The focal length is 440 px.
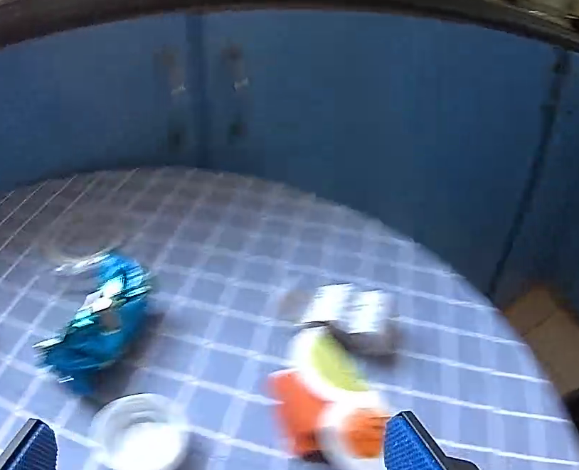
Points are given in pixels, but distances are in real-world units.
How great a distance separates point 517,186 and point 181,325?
0.84 m

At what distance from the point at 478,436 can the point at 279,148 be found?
390mm

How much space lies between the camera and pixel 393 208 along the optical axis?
674 mm

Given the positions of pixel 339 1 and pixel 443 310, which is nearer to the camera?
pixel 443 310

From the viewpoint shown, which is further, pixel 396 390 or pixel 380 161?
pixel 380 161

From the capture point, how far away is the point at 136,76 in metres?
0.38

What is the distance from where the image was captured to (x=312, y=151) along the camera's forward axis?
21.05 inches

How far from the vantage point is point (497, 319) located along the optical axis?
0.26 meters

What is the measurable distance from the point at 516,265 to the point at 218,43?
972 mm

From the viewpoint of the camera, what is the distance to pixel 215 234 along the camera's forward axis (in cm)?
31.3

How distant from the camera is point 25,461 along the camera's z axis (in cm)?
7.6

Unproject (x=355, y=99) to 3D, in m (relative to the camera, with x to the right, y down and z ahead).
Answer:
(0.085, -0.168, 0.525)

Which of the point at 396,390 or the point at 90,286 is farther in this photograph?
the point at 90,286

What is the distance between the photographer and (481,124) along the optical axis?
2.232 feet

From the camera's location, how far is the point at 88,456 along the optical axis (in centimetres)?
16.6

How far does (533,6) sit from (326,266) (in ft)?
4.16

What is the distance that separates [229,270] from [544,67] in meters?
0.76

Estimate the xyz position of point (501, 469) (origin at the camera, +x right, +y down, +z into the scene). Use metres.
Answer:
(0.110, 0.109, 0.175)

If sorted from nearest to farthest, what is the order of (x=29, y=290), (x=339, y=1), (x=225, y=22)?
(x=29, y=290), (x=225, y=22), (x=339, y=1)

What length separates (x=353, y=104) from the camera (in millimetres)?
527

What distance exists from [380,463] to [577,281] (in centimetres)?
130.7

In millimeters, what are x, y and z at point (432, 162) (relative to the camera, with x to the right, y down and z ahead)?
(227, -118, 663)

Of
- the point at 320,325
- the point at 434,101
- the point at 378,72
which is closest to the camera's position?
the point at 320,325
